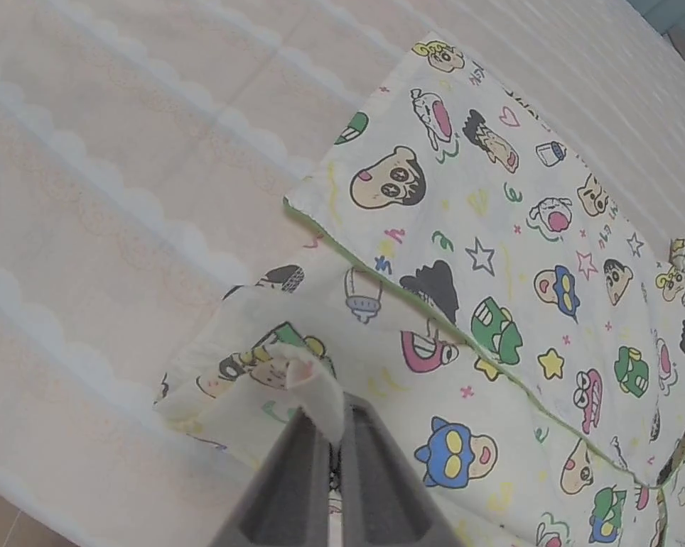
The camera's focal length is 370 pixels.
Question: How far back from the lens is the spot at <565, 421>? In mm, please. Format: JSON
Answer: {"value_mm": 230}

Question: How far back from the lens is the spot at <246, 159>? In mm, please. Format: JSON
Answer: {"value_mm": 204}

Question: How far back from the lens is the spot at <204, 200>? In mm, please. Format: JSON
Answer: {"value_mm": 189}

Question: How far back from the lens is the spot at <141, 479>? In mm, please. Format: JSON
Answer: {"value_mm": 149}

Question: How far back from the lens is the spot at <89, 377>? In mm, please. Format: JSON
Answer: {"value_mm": 148}

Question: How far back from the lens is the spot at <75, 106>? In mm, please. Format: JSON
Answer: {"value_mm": 169}

